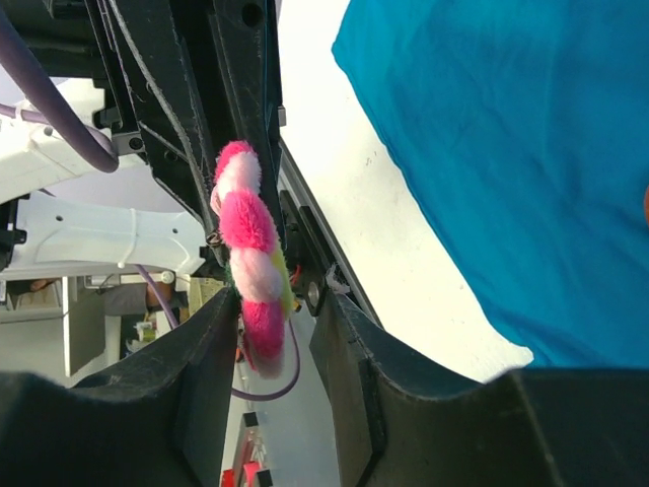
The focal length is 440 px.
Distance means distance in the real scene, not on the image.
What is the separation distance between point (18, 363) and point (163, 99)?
3.38m

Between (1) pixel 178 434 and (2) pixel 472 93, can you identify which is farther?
(2) pixel 472 93

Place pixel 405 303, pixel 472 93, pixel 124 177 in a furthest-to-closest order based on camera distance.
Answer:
pixel 124 177
pixel 405 303
pixel 472 93

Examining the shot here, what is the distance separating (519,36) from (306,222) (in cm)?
35.8

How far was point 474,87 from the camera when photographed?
292 mm

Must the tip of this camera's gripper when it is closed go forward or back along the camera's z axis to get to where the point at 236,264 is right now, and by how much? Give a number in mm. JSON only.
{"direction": "back", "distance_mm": 40}

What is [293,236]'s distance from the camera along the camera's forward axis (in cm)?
58.8

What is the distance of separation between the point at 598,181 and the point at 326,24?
15.08 inches

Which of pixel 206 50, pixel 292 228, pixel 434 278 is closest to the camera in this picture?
pixel 206 50

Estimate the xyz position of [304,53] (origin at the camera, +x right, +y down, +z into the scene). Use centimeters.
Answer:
(-2.6, -24.8, 57.1)

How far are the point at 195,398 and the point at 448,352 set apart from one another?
0.947 ft

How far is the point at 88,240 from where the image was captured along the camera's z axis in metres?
0.43

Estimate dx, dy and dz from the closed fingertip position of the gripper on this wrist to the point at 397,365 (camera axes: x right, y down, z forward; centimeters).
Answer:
(2.8, 0.4, -6.7)

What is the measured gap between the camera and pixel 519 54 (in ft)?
0.84

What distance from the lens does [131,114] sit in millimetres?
188

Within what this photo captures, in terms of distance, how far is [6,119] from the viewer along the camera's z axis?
29.6 centimetres

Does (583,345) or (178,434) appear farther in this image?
(583,345)

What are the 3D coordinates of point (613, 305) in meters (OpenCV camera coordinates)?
(0.135, 0.029, 0.215)

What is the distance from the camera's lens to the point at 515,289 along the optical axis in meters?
0.27

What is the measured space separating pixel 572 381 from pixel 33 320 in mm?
3586

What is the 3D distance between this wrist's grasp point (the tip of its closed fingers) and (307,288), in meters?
0.43

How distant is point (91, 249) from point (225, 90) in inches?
13.95

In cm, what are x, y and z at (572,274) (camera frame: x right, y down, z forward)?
(12.6, 1.6, 23.3)

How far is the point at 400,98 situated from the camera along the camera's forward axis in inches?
14.57

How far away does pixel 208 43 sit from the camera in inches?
5.92

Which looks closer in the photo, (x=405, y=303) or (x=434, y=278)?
(x=434, y=278)

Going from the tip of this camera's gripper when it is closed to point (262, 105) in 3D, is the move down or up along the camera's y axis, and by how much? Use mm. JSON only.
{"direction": "up", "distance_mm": 65}
